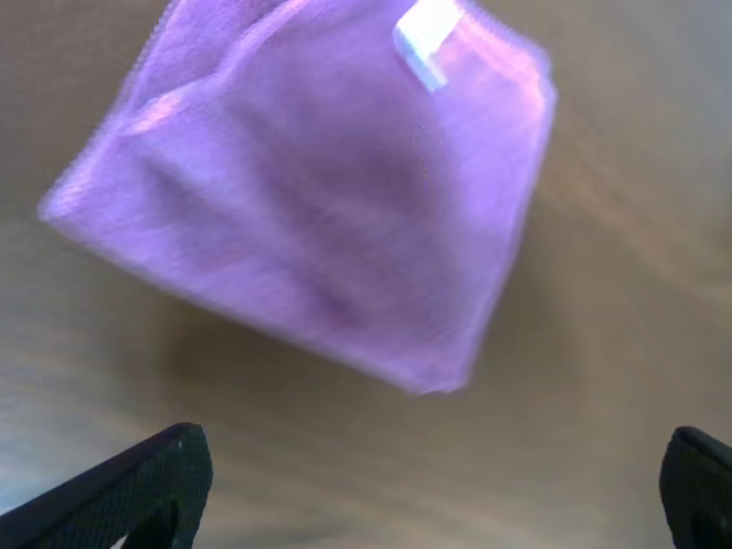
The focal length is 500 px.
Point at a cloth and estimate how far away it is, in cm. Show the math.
Pixel: (302, 189)
Edge pixels: (133, 70), (521, 230)
Span in the image = sqrt((521 - 133)^2 + (230 - 70)^2) = 420 px
True span: about 15.8 cm
Depth = focal length * true span / span in the image = 500 * 15.8 / 420 = 18.8 cm
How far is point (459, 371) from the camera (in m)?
0.216
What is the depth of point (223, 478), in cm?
16.4
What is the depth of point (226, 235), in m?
0.165
